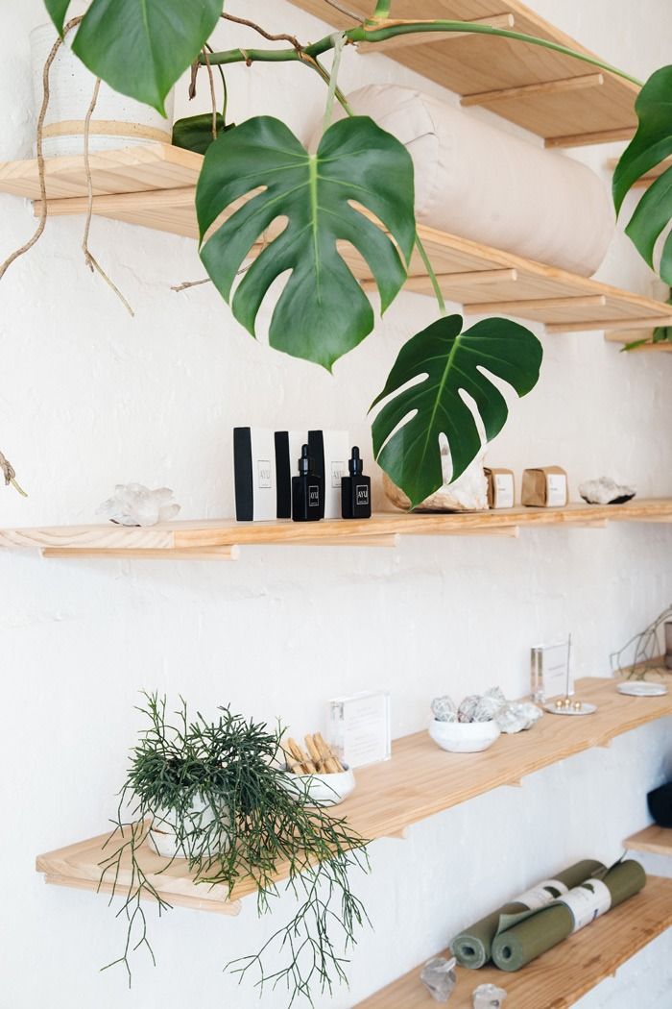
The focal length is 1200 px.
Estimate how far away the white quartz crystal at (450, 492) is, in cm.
205.7
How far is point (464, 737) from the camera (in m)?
2.14
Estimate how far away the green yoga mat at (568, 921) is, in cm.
237.7
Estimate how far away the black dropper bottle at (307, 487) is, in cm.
166.5
